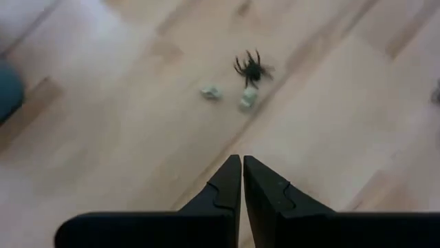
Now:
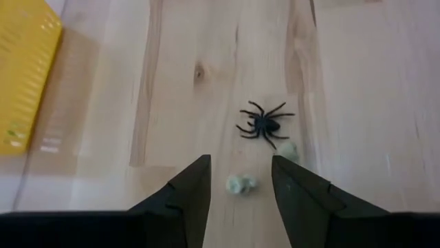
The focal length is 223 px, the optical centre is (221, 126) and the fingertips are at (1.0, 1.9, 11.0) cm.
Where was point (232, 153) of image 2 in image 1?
[220, 72]
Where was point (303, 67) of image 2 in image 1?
[307, 57]
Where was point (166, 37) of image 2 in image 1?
out of view
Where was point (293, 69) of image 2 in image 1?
[299, 55]
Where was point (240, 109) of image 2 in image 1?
[247, 49]
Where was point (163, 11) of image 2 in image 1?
out of view
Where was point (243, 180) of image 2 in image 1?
[213, 89]
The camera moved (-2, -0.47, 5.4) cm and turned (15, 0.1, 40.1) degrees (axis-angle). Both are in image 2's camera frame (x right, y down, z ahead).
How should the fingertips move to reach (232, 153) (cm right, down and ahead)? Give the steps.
Same point in image 1: (220, 72)
Lens distortion: small
Without the rotation = (220, 72) rotated by (-15, -0.1, -40.1) degrees = (205, 140)
Disparity in x = 205 - 232 = -27 px
Pixels from centre = 205 - 221 = -16 px
Depth = (focal length * move right - pixels from centre * move ahead) / disparity = (223 * (-2) - (-16) * 5.4) / (-27) = (-446 - (-86.4)) / (-27) = -359.6 / (-27) = 13.3 cm
Right of the camera = (x - centre x) * depth / focal length = (232 - 221) * 13.3 / 223 = 0.7 cm
Down from the camera = (y - centre y) * depth / focal length = (153 - 126) * 13.3 / 223 = 1.6 cm
Offset = (right, down, depth) - fingertips = (0.7, 1.6, 13.3) - (1.0, 1.9, 11.0) = (-0.3, -0.3, 2.3) cm
Between the fingers? no
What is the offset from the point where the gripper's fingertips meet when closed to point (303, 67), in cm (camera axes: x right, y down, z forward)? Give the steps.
Same point in image 1: (307, 57)
Lens distortion: small
Without the rotation = (307, 57) rotated by (-15, -0.1, -40.1) degrees = (259, 78)
Disparity in x = 259 - 303 = -44 px
Pixels from centre = 259 - 221 = 38 px
Depth = (focal length * move right - pixels from centre * move ahead) / disparity = (223 * (-2) - 38 * 5.4) / (-44) = (-446 - 205.2) / (-44) = -651.2 / (-44) = 14.8 cm
Right of the camera = (x - centre x) * depth / focal length = (303 - 221) * 14.8 / 223 = 5.4 cm
Down from the camera = (y - centre y) * depth / focal length = (67 - 126) * 14.8 / 223 = -3.9 cm
Offset = (right, down, depth) - fingertips = (5.4, -3.9, 14.8) - (1.0, 1.9, 11.0) = (4.4, -5.8, 3.8) cm
Between the fingers? no
